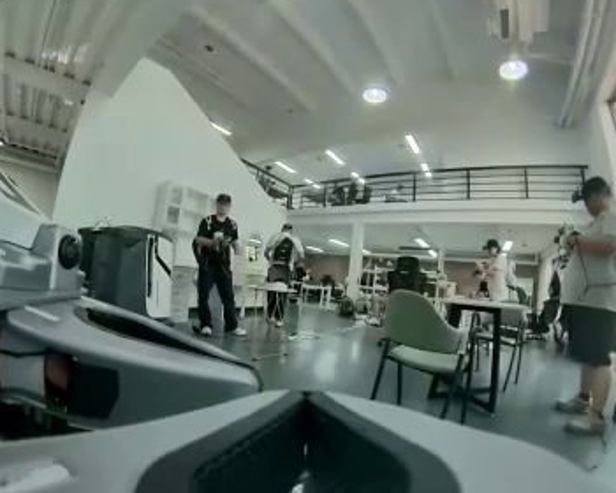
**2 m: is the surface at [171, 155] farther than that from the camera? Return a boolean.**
true

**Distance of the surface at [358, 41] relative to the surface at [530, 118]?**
around 4.1 m

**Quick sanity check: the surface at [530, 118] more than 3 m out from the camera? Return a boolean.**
true

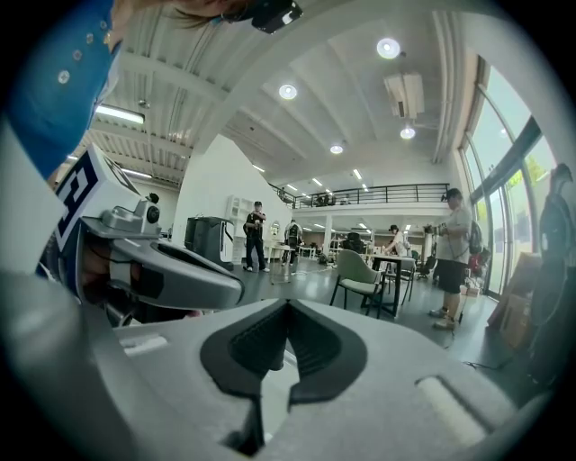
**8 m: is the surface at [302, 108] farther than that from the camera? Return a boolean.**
false

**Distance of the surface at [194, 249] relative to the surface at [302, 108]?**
around 5.4 m

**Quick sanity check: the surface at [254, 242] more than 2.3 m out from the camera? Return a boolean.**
true

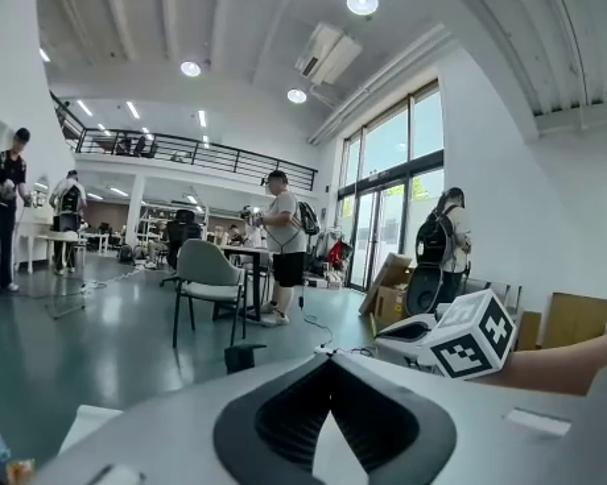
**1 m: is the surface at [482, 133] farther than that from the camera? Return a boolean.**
true

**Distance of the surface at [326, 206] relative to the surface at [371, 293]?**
around 3.6 m

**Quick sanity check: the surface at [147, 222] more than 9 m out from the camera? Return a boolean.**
false

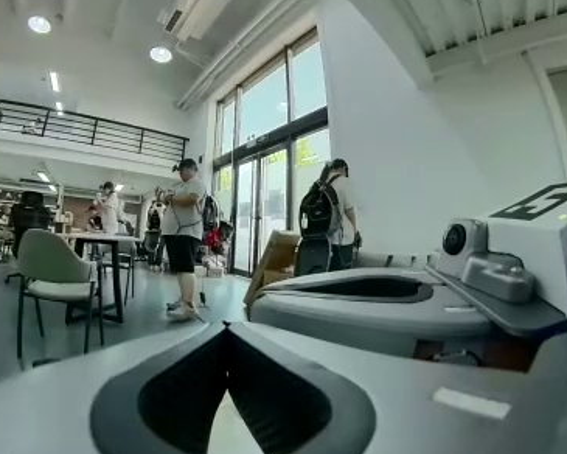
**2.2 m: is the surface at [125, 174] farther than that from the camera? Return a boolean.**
true

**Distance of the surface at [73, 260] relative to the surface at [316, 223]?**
around 1.8 m

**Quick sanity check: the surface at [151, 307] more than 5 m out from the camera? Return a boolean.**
false

